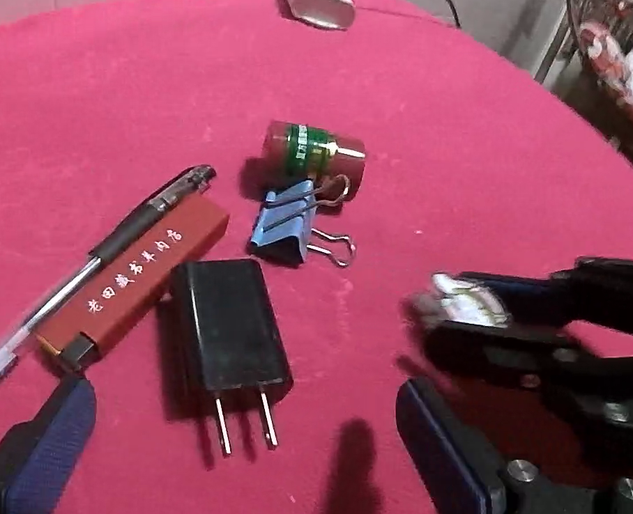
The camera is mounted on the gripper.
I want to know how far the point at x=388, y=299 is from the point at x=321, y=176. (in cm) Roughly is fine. 5 centimeters
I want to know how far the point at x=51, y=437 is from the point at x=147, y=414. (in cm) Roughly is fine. 4 centimeters
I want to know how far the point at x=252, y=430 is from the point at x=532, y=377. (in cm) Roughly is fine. 8 centimeters
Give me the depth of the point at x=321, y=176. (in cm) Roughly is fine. 17 centimeters
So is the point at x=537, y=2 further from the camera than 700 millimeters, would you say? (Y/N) Y
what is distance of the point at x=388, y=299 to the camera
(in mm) 163 millimeters
